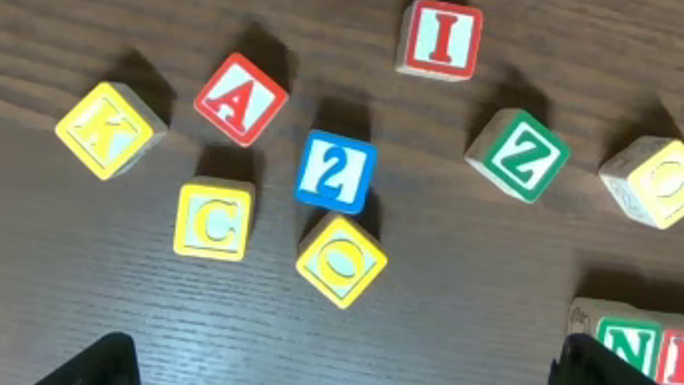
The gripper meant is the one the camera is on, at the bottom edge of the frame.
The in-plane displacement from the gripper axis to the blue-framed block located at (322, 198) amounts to 0.8 cm left and 7.0 cm down.
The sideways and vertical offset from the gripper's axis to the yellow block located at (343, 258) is 0.2 cm right and 9.4 cm down.
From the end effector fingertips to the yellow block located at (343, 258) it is 18.2 cm.
